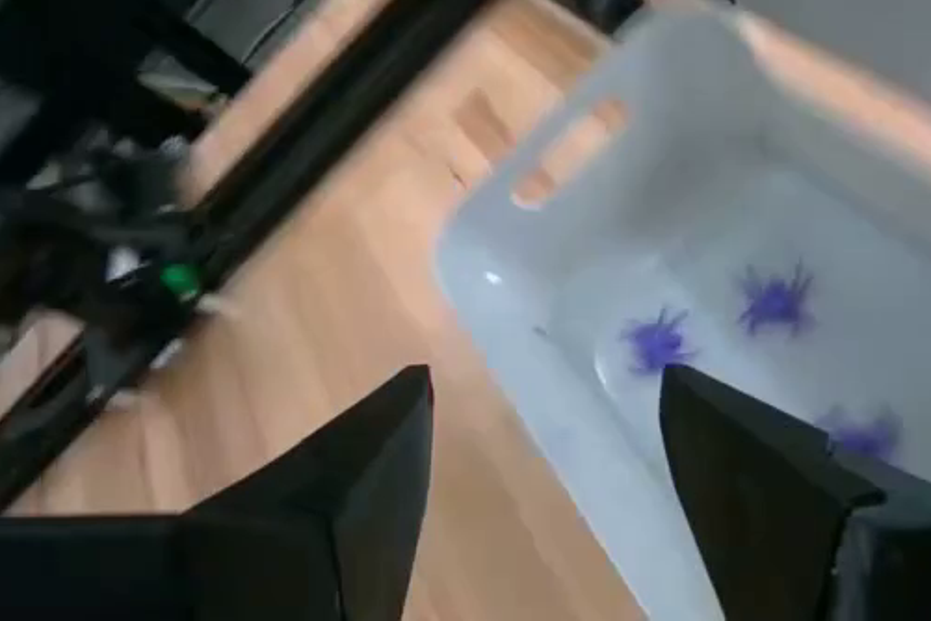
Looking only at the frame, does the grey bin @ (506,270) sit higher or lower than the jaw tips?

higher

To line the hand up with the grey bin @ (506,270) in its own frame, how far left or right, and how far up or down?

0.8 centimetres to the left; 2.4 centimetres down

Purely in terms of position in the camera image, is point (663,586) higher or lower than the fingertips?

lower

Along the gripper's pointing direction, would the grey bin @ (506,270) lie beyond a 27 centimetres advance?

nope

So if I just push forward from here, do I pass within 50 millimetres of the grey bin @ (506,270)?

yep

